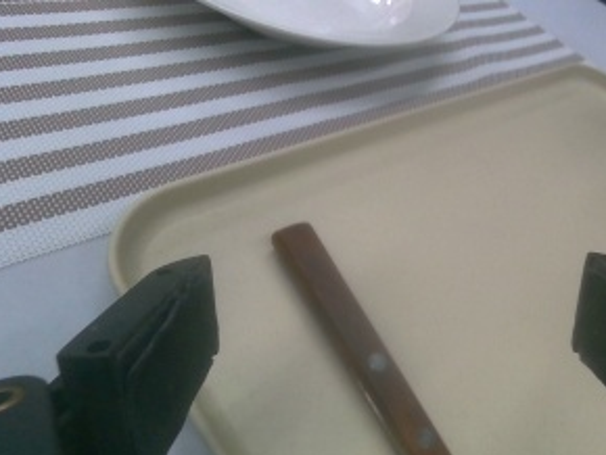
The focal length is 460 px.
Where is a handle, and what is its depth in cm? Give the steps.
Location: (362, 349)
Edges: (345, 363), (382, 340)
Size in pixels = √((382 - 345)² + (363 - 340)²) = 44 px
True size ≈ 1.5 cm
Depth = focal length × true size / size in pixels = 460 × 1.5 / 44 = 15.7 cm
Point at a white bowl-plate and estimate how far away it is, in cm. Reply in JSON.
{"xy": [358, 24], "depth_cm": 30.5}
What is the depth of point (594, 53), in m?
0.408
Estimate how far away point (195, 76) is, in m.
0.232
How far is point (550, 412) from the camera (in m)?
0.165
